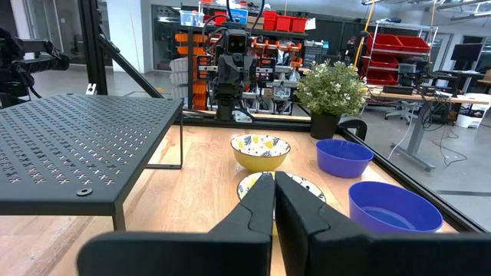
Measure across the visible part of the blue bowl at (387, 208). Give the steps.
Real span: about 12.1 cm
Edge pixels: (350, 207), (434, 207)
Span in pixels = 434 - 350 = 84 px
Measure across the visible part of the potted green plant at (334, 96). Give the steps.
Real span: about 15.3 cm
Edge pixels: (306, 106), (364, 86)
Span in pixels = sqrt((364 - 306)^2 + (106 - 86)^2) = 61 px
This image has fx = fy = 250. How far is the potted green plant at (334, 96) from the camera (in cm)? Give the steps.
Depth = focal length * real span / span in pixels = 250 * 15.3 / 61 = 62.7 cm
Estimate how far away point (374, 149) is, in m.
0.630
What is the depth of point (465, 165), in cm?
280.3
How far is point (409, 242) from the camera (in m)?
0.033
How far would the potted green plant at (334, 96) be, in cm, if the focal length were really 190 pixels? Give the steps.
Depth = focal length * real span / span in pixels = 190 * 15.3 / 61 = 47.7 cm
